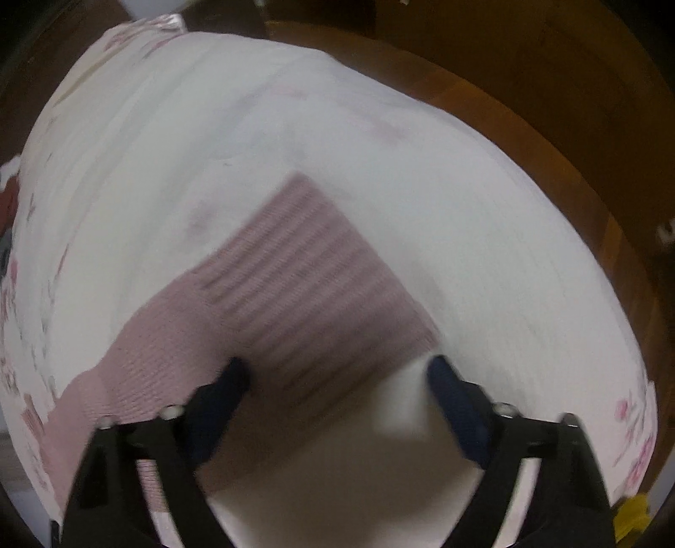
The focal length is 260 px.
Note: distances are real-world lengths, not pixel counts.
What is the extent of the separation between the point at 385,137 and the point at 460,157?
3.9 cm

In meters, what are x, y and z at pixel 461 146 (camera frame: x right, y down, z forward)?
(0.064, -0.072, 0.109)

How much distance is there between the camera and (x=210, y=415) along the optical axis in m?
0.070

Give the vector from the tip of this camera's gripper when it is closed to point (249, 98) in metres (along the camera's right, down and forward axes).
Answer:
(-0.061, -0.164, 0.005)

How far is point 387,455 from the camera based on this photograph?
92 mm

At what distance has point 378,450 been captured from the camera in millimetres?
93

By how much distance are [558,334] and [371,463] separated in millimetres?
104

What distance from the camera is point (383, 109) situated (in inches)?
4.62

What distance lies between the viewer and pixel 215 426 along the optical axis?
7.0 cm

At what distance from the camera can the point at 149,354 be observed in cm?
10.5

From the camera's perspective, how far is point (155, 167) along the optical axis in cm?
13.1

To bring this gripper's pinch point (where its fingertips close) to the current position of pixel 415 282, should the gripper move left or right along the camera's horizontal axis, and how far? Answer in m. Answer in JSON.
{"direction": "right", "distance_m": 0.030}

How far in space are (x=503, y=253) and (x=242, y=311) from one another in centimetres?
11.7

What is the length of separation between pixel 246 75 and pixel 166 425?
0.733 feet

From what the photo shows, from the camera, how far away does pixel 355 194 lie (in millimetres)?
109

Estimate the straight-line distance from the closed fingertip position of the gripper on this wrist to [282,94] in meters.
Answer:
0.163

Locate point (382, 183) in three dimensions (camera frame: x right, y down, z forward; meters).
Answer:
(0.020, -0.046, 0.109)

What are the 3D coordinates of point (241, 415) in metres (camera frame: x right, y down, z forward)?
(-0.042, 0.057, 0.099)

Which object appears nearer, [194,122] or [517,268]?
[517,268]

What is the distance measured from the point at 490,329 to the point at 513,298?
0.018 metres

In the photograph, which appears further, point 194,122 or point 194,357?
point 194,122

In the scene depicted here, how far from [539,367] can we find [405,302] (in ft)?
0.240

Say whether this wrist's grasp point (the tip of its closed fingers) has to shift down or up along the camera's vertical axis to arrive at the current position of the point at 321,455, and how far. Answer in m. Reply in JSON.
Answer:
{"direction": "down", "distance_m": 0.038}

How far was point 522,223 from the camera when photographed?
9.8 centimetres

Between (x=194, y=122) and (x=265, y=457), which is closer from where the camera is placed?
(x=265, y=457)
